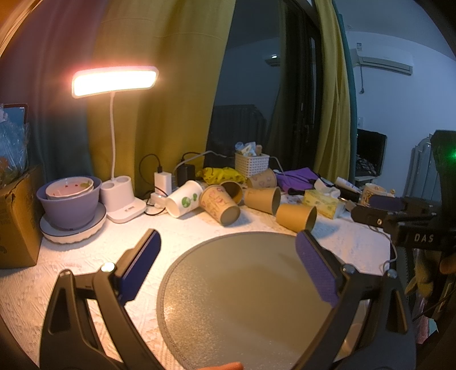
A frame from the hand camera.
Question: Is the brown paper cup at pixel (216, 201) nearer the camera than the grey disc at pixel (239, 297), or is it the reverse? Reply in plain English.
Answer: Of the brown paper cup at pixel (216, 201) and the grey disc at pixel (239, 297), the shallower in depth is the grey disc.

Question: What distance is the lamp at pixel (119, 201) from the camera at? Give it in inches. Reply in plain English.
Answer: Along the camera's viewing axis, the lamp at pixel (119, 201) is 14.1 in out.

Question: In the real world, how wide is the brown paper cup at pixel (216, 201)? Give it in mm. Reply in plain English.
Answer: Measured across, the brown paper cup at pixel (216, 201) comes to 61 mm.

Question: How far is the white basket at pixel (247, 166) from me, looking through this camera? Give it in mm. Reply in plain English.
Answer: The white basket at pixel (247, 166) sits 562 mm from the camera.

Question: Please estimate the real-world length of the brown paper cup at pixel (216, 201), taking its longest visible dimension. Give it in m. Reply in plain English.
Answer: At full length, the brown paper cup at pixel (216, 201) measures close to 0.101 m.

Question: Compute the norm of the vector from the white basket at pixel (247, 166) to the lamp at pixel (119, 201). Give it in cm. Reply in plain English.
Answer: Measured in 3D, the distance from the white basket at pixel (247, 166) to the lamp at pixel (119, 201) is 39.4 cm.

